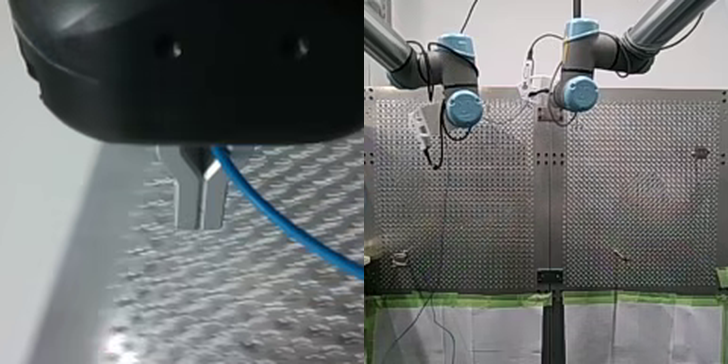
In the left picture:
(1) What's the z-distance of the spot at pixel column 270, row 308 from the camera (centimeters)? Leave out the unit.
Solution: 39.1
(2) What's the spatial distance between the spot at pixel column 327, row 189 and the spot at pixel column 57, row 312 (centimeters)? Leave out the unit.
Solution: 21.7
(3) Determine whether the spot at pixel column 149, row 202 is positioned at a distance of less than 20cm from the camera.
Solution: No
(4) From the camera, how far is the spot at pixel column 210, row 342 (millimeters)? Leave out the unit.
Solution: 388
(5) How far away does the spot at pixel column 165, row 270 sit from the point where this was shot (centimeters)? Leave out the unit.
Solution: 41.7
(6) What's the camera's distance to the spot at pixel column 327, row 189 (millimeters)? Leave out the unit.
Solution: 425
